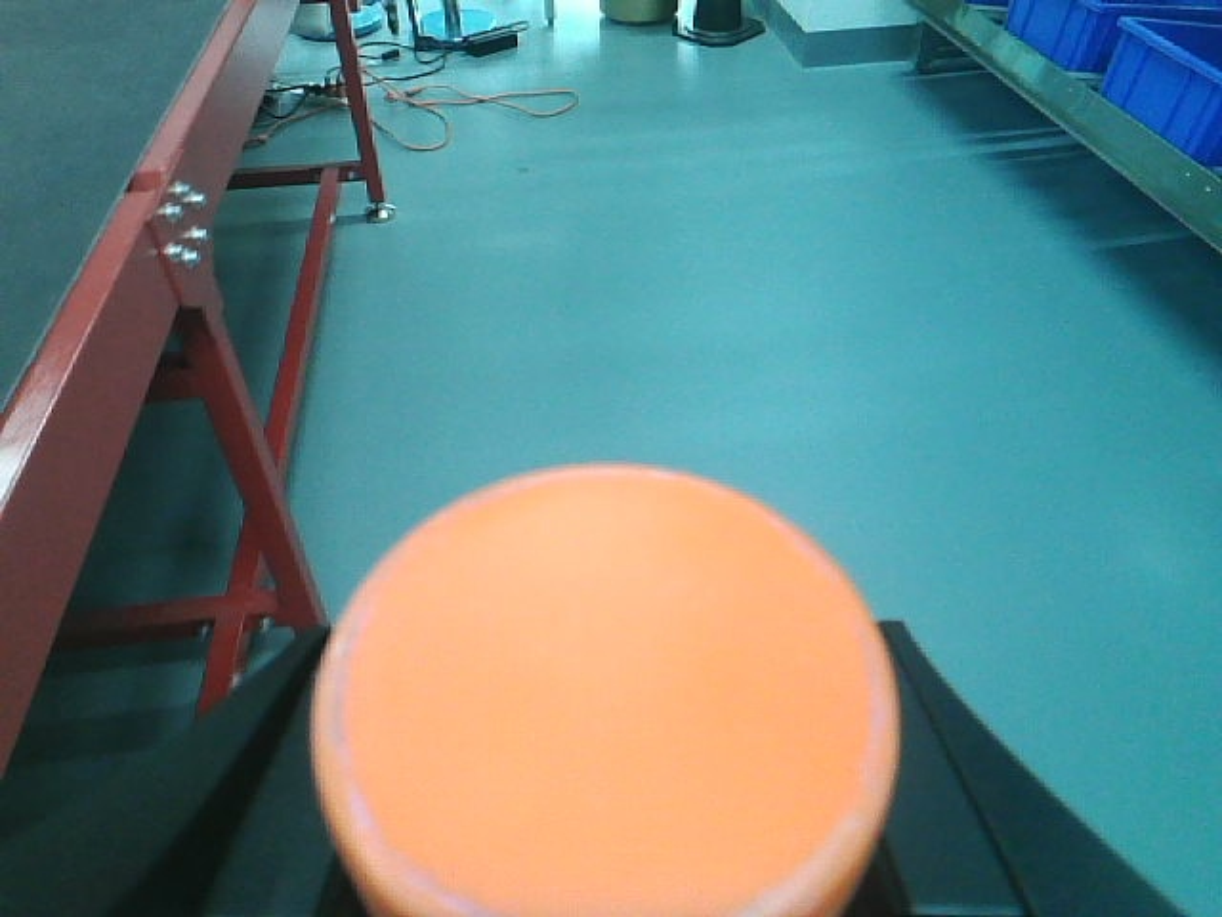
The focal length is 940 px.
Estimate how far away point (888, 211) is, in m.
2.259
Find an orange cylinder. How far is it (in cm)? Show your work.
Position in the image: (604, 696)
Opposite edges: (316, 690), (892, 690)
Span in pixels = 892 - 316 = 576 px
True span: about 5.1 cm
Distance from the camera = focal length * true span / span in pixels = 940 * 5.1 / 576 = 8.3 cm
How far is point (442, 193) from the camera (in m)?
2.388
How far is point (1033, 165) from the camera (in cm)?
240.8
